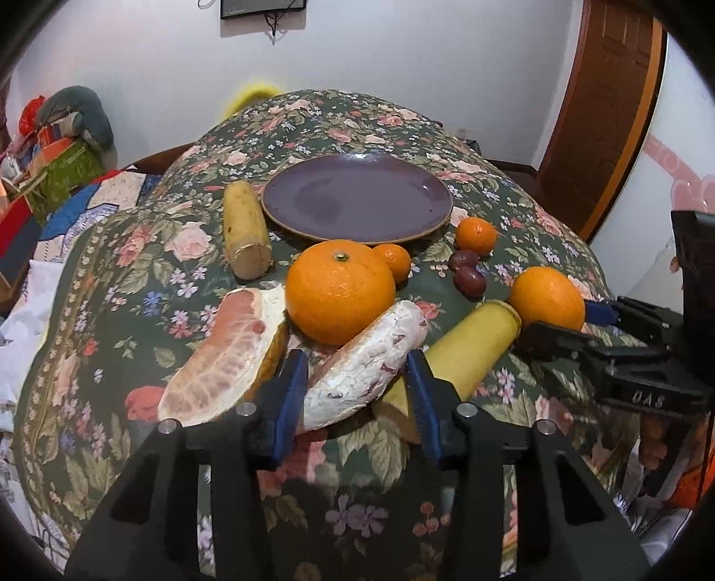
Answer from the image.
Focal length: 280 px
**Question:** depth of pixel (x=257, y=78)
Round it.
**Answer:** About 101 cm from the camera.

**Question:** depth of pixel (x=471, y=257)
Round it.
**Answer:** About 21 cm from the camera.

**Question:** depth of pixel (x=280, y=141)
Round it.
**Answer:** About 42 cm from the camera.

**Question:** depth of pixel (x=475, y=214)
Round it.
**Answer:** About 28 cm from the camera.

